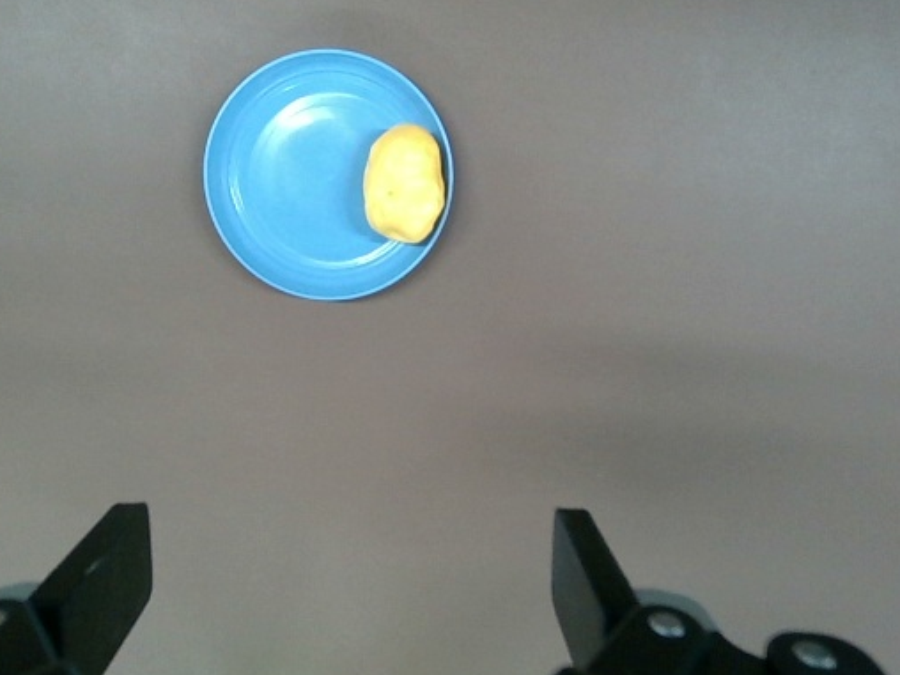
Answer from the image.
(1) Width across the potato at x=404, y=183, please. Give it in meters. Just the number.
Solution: 0.063
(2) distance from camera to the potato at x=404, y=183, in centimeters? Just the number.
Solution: 52.1
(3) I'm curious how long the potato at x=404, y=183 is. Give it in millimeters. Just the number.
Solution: 90
